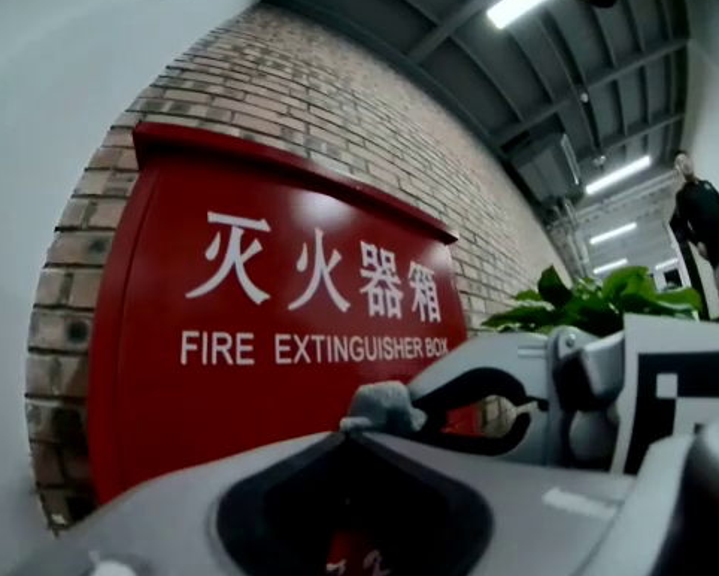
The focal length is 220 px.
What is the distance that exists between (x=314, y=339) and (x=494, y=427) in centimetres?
78.3

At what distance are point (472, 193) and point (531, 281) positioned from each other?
81.3 cm

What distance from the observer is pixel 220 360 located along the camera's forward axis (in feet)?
0.34

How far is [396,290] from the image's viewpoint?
20.2 centimetres

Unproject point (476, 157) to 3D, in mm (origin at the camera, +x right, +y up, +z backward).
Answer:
(921, 1041, -1602)

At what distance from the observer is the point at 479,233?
963mm

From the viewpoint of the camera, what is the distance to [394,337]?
0.598 ft

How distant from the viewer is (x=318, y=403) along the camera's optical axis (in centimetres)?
12.6

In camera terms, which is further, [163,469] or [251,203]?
[251,203]

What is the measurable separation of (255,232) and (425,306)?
168 millimetres

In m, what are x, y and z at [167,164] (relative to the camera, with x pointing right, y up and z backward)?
(-0.130, 0.092, -0.119)

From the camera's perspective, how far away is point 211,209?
128 mm

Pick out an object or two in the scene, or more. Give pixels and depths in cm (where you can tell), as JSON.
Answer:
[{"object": "leafy plant", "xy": [579, 303]}, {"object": "brick wall", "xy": [342, 108]}, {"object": "fire extinguisher box", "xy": [252, 391], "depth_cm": 10.6}]

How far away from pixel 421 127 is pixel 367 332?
127.6cm

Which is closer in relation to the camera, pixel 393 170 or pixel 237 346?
pixel 237 346

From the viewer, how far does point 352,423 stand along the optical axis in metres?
0.12

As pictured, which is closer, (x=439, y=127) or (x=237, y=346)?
(x=237, y=346)

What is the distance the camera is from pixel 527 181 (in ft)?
8.61
